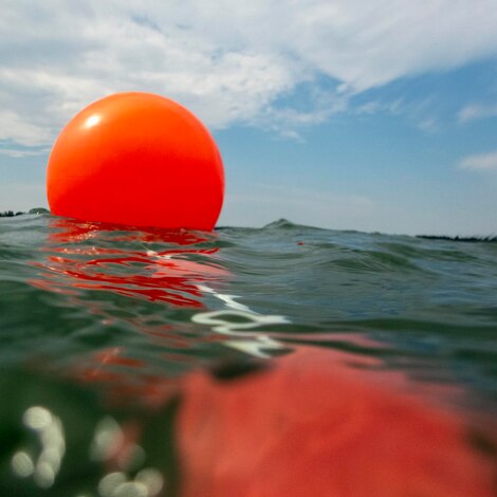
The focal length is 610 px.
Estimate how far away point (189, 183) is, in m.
1.22
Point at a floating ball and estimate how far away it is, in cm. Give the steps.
Pixel: (135, 166)
Edges: (51, 155), (222, 175)
Size in pixels = sqrt((222 - 51)^2 + (175 - 155)^2) = 172 px
True size ≈ 34.0 cm
Depth = focal length * true size / size in pixels = 610 * 34.0 / 172 = 120.6 cm
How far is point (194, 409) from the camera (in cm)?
47.9
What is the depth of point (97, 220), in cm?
122.4
